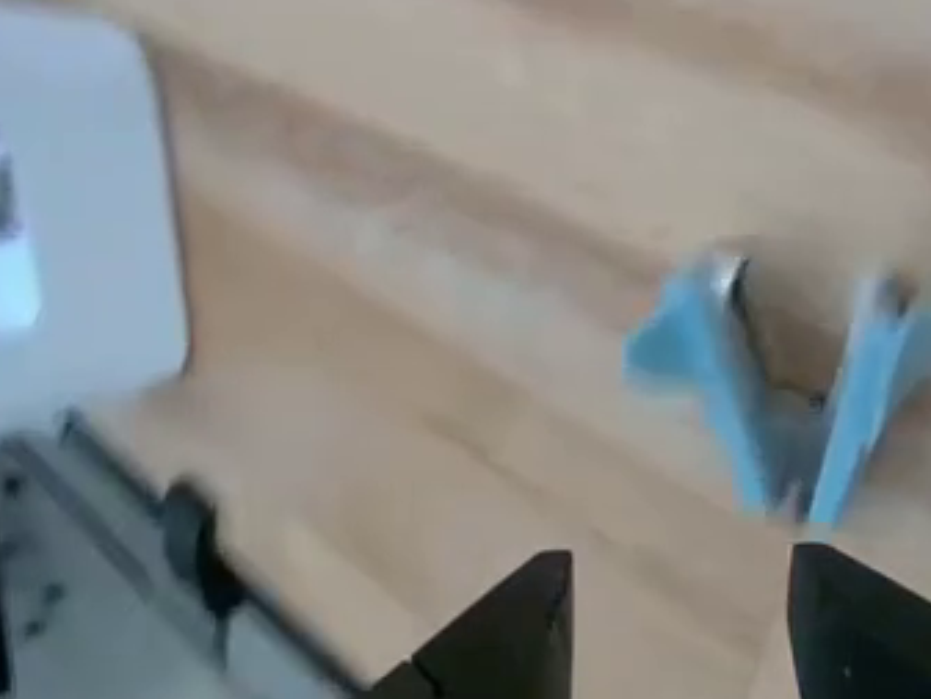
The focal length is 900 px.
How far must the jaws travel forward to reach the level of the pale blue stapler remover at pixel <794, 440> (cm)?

6.4

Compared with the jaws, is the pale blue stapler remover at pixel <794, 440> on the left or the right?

right

